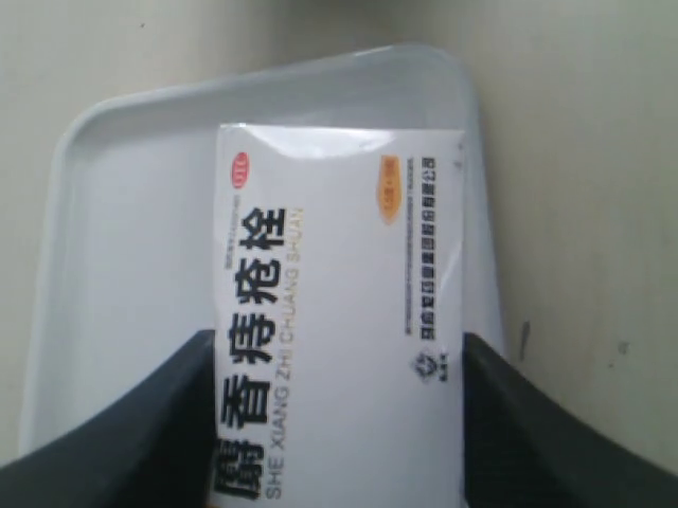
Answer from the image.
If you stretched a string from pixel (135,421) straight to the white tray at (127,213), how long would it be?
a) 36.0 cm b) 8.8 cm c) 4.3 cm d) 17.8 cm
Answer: d
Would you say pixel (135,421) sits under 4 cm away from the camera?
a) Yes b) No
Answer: b
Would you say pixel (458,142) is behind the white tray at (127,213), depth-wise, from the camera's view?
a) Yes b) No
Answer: b
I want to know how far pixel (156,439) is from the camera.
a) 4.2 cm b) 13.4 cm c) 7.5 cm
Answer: c
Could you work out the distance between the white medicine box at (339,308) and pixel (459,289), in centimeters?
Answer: 2.4 cm
